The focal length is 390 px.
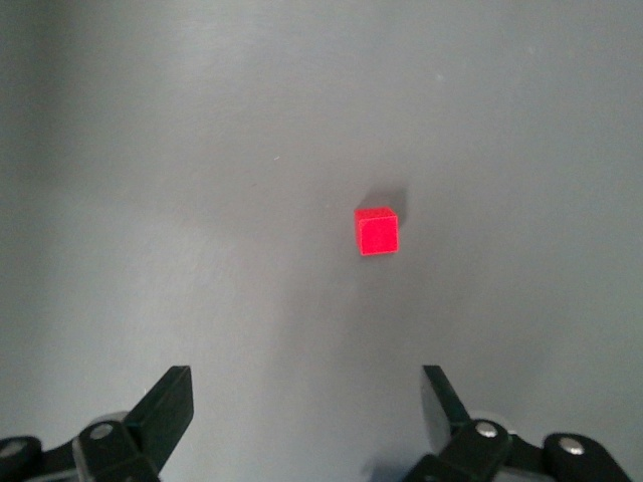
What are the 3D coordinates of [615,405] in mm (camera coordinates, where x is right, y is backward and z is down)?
(360, -476, 201)

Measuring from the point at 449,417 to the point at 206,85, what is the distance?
32.6 cm

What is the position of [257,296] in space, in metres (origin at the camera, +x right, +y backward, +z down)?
(-0.070, -0.408, 0.057)

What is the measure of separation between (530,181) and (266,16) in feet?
0.967

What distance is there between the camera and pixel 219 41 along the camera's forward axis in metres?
0.329

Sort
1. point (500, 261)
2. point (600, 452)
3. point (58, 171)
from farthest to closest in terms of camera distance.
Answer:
point (500, 261)
point (58, 171)
point (600, 452)

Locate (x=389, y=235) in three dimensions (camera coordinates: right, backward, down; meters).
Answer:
(0.059, -0.355, -0.006)

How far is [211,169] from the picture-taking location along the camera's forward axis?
36.3cm

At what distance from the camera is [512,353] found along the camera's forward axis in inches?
17.85

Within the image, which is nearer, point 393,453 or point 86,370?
point 86,370

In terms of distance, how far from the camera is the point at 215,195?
1.219 feet

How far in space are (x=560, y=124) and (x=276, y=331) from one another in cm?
35.5

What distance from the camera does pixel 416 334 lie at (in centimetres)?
43.7

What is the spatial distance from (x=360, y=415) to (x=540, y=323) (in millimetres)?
236

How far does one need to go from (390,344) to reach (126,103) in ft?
1.176

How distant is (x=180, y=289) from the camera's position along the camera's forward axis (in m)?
0.399

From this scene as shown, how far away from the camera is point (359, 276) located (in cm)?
40.9

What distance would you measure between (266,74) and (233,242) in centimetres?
16.0

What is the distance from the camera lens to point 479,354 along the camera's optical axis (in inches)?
17.76

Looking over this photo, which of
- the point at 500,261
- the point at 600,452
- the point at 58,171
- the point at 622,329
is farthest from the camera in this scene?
the point at 622,329

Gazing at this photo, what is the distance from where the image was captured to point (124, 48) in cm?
32.6

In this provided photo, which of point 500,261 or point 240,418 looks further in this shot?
point 240,418
